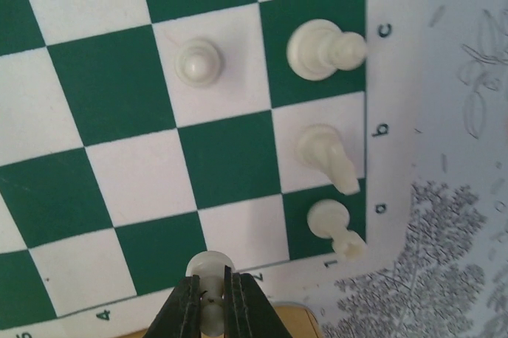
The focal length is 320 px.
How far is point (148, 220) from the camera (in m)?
0.138
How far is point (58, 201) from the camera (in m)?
0.131
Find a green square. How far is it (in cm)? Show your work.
Position in the image: (108, 66)
Opposite edges: (101, 35), (123, 138)
Apparent size = √((123 - 101)² + (138 - 35)²) = 105 px
Actual size ≈ 3.6 cm
Distance = focal length × actual size / apparent size = 320 × 3.6 / 105 = 11.0 cm
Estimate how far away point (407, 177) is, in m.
0.139
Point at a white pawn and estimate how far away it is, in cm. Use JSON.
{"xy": [325, 51], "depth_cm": 9.3}
